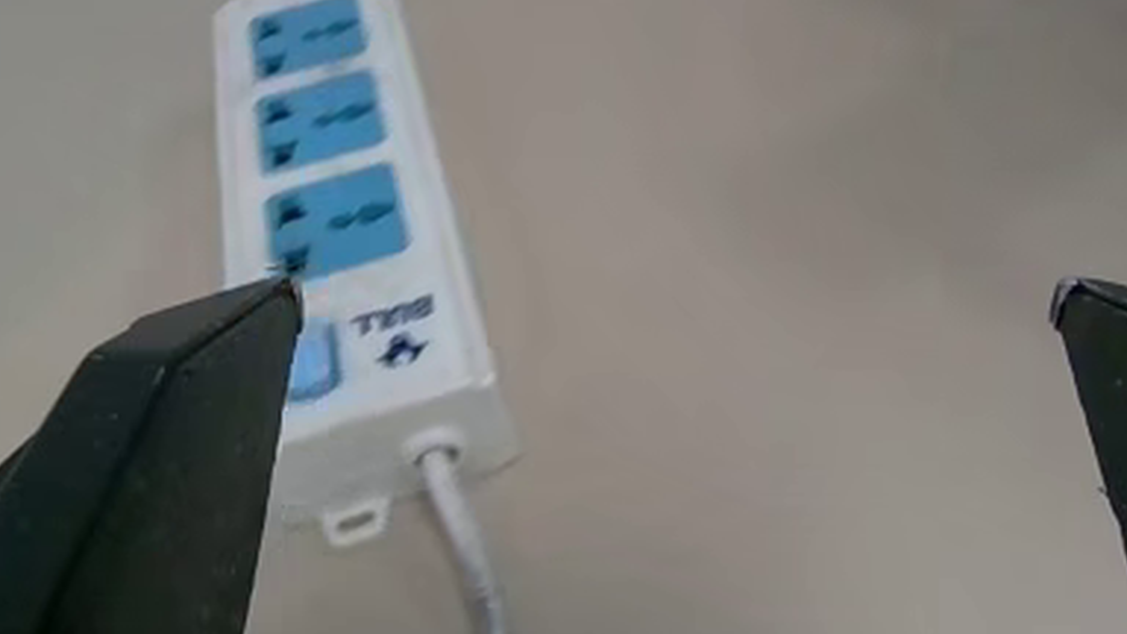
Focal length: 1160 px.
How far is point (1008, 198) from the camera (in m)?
0.303
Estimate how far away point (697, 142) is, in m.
0.335
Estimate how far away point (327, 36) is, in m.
0.342
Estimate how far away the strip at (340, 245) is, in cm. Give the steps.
Actual size ≈ 5.7 cm
Edge pixels: (228, 275), (455, 215)
Apparent size = √((455 − 228)² + (275 − 215)²) = 235 px
Distance from the camera = focal length × actual size ÷ apparent size = 1160 × 5.7 ÷ 235 = 28.1 cm
